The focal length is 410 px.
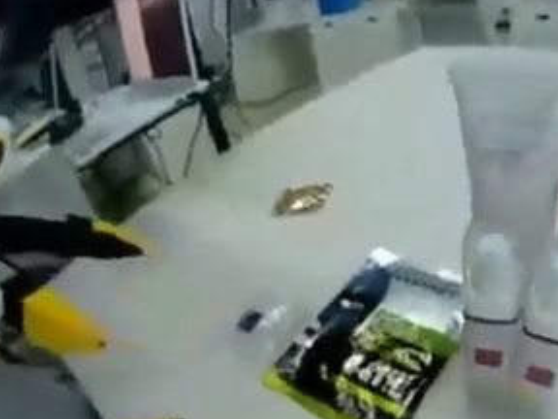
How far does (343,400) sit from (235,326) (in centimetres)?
13.2

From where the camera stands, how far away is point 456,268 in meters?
0.321

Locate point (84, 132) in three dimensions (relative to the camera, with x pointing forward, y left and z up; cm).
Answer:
(76.4, 40.5, 15.7)

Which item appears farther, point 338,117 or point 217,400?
point 338,117

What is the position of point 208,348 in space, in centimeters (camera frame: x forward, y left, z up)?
(34.1, 6.6, -11.7)

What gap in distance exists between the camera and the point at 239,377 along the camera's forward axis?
11.90 inches

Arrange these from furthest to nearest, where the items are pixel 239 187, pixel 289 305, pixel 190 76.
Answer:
pixel 190 76, pixel 239 187, pixel 289 305

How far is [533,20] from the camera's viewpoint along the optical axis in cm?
180.8

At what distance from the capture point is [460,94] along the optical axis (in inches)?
7.15

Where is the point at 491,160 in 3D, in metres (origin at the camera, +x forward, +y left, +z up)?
(0.183, -0.103, 0.026)

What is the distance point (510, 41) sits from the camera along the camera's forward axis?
196.8 cm

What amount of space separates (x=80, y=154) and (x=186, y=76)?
22.7 cm

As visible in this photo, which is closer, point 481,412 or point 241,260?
point 481,412

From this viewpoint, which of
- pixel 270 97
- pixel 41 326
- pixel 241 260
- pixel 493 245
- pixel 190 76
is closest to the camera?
pixel 493 245

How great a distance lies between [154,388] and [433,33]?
2124mm

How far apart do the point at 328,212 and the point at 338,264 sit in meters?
0.098

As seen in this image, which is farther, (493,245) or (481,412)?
(481,412)

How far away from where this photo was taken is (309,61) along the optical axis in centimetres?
347.4

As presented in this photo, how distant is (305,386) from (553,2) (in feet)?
8.840

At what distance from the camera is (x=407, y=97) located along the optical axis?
743mm

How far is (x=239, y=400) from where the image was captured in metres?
0.283

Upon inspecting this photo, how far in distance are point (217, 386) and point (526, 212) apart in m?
0.254

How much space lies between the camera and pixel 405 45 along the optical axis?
2.426m
